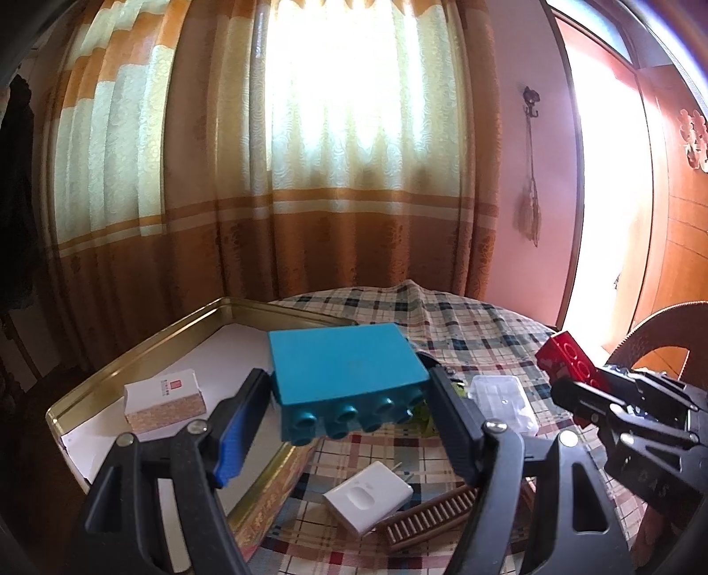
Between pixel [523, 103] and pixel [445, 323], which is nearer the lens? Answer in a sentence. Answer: Pixel [445, 323] is the nearer one.
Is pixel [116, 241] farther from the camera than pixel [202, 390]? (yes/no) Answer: Yes.
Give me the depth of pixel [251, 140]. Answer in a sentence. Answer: The depth is 59.6 centimetres.
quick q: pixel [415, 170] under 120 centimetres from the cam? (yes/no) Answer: Yes.
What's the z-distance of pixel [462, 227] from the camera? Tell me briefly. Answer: About 64.2 centimetres from the camera.
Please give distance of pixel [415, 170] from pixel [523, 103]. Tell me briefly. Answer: 53.2 centimetres or so.
